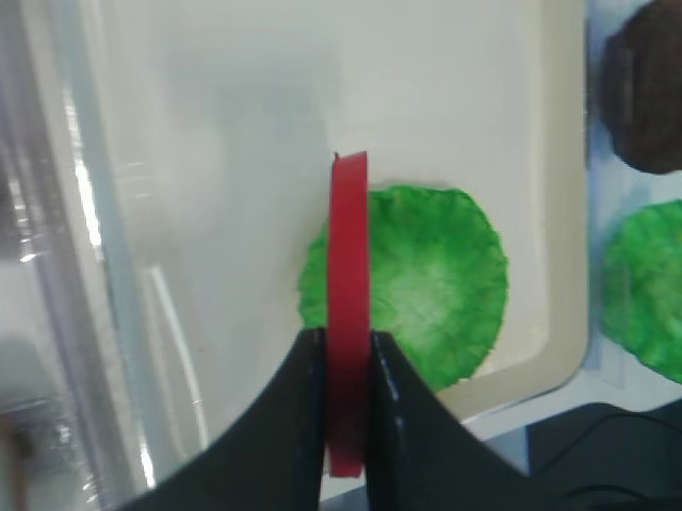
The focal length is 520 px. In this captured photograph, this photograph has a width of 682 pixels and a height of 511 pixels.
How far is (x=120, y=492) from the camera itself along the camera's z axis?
25.8 cm

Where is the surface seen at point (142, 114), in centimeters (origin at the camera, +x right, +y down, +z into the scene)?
(-9.0, -5.3, 23.6)

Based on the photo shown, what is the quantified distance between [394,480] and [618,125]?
28.1 centimetres

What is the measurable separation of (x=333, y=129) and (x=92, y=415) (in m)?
0.179

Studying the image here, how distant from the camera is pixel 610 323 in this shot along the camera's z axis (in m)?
0.326

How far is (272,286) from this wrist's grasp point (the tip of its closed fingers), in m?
0.150

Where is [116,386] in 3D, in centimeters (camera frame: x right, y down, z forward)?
(-10.7, 7.4, 25.0)

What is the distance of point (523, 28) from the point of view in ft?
0.922

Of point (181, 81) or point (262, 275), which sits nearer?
point (181, 81)

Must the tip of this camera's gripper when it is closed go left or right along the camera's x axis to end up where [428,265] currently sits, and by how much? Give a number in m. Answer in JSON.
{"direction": "right", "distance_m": 0.044}

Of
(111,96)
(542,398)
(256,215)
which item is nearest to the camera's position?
(111,96)

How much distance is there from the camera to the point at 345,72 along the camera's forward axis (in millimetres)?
259

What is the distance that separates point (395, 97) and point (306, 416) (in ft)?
0.700

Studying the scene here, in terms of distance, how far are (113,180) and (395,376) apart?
189mm

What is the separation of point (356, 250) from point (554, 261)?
0.798ft

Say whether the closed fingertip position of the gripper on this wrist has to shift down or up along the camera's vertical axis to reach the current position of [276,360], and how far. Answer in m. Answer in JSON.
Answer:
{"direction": "down", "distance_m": 0.039}

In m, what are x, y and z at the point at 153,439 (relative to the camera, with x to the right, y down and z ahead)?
(-0.093, 0.102, 0.260)

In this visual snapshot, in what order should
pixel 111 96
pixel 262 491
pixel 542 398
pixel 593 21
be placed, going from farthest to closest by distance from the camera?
pixel 542 398 > pixel 593 21 > pixel 111 96 > pixel 262 491

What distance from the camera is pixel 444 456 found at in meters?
0.070

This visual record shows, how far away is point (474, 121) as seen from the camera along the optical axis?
28.3 cm

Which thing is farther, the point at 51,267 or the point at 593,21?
the point at 593,21

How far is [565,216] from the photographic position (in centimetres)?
30.1

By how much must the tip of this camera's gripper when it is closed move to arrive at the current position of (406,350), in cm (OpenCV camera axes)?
(3.3, 3.4, 15.2)

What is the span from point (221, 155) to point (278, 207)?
3.7 cm

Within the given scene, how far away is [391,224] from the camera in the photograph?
10.15 inches

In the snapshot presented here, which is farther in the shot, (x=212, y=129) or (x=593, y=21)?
(x=593, y=21)

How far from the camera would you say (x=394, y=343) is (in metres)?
0.109
